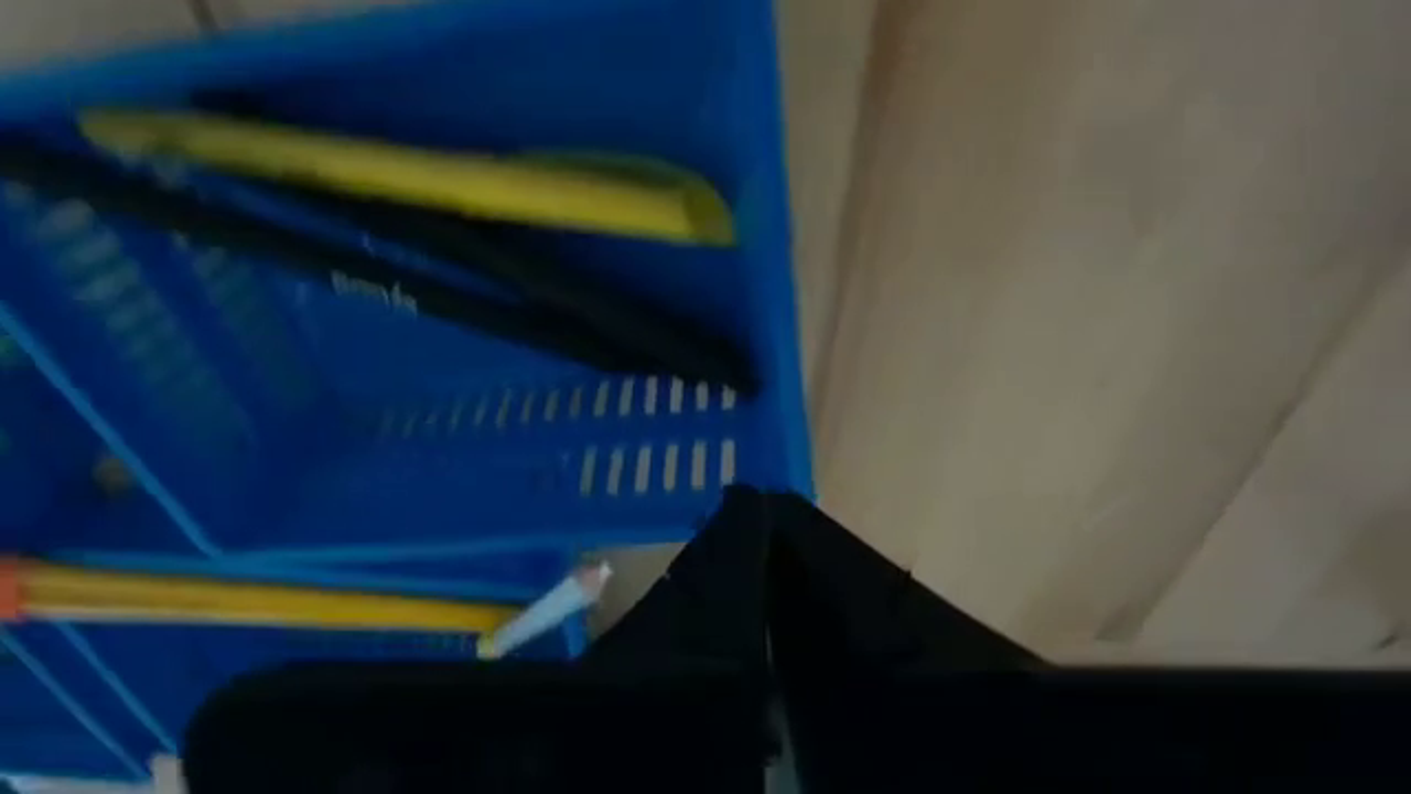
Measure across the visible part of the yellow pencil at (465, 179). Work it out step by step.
Real size ≈ 13.3 cm
Edges: (87, 138), (729, 209)
Apparent size = √((729 - 87)² + (209 - 138)²) = 646 px
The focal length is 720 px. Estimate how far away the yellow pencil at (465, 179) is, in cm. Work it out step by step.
Depth = focal length × real size / apparent size = 720 × 13.3 / 646 = 14.8 cm
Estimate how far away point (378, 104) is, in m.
0.162
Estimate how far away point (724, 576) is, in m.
0.074
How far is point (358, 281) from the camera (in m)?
0.162
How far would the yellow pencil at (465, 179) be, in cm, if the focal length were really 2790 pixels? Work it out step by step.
Depth = focal length × real size / apparent size = 2790 × 13.3 / 646 = 57.4 cm
